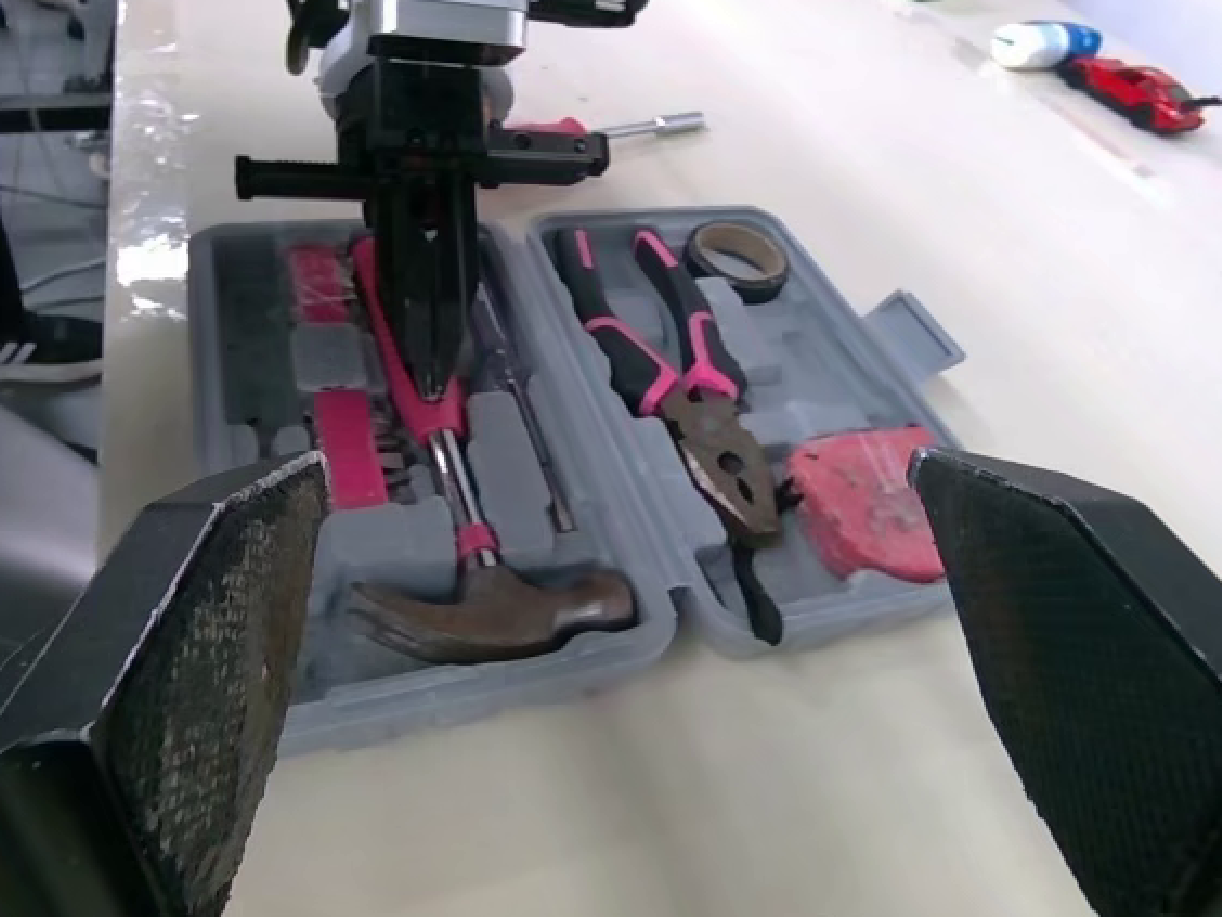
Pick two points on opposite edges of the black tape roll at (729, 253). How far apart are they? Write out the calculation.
Real span: about 4.4 cm
Edges: (691, 232), (784, 283)
Span in pixels = sqrt((784 - 691)^2 + (283 - 232)^2) = 106 px
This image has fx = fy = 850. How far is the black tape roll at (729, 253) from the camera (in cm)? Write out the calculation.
Distance = focal length * real span / span in pixels = 850 * 4.4 / 106 = 35.3 cm
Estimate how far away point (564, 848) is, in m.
0.20
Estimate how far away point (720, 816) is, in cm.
21.0
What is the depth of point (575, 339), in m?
0.30
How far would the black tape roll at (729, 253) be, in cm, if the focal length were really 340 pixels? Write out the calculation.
Distance = focal length * real span / span in pixels = 340 * 4.4 / 106 = 14.1 cm
